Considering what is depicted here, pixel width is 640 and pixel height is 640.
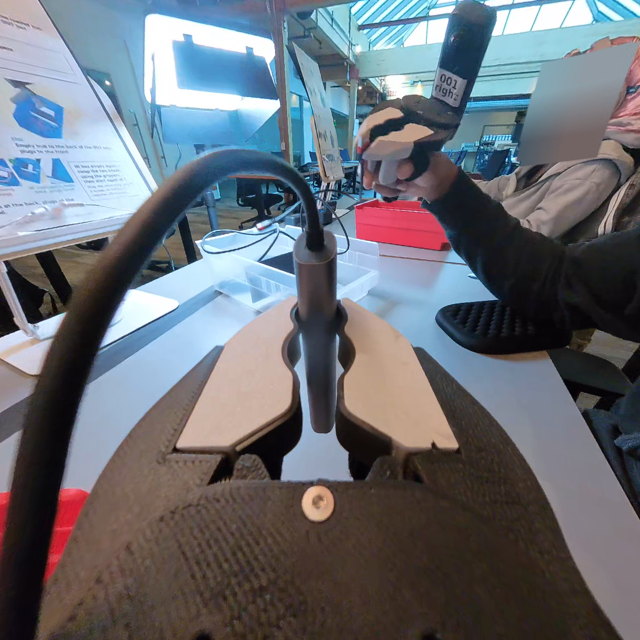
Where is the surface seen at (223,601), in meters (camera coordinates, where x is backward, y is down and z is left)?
(-0.039, 0.041, 0.014)

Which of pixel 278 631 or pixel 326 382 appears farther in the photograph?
pixel 326 382

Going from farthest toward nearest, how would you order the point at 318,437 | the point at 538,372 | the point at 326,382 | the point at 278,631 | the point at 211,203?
the point at 211,203
the point at 538,372
the point at 318,437
the point at 326,382
the point at 278,631

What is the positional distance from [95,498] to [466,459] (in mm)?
79

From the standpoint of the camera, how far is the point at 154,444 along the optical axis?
63 mm

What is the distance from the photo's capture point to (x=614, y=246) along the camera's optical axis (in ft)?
1.15

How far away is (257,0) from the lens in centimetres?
420.9

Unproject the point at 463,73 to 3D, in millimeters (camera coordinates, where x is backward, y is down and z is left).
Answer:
(-293, -269, -157)

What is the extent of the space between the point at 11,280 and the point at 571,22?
26.409 feet

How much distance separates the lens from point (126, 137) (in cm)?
44.5

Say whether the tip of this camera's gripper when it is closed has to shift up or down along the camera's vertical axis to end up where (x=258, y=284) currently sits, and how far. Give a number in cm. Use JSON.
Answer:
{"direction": "up", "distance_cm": 5.0}

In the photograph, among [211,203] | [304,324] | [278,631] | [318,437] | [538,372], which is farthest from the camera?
[211,203]

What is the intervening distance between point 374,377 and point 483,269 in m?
0.42

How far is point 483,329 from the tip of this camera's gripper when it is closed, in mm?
356

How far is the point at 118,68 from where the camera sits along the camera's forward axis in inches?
155.35

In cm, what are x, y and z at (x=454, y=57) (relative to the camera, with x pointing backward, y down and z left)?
(-28.7, -28.0, -14.4)

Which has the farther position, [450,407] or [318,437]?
[318,437]

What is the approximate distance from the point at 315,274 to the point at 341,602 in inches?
3.13

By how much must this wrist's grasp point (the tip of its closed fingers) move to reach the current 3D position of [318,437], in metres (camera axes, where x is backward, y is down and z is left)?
(-0.127, 0.128, 0.002)

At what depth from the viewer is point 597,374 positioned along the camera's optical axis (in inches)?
16.51

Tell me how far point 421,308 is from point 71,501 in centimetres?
49.0

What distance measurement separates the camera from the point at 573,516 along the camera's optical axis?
21.2 cm

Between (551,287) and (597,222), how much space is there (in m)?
0.66

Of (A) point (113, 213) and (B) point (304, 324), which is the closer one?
(B) point (304, 324)

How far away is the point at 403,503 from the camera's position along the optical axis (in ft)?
0.16

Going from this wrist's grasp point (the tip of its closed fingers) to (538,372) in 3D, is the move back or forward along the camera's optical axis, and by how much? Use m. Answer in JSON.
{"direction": "forward", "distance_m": 0.208}

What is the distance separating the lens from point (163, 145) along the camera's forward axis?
4.65m
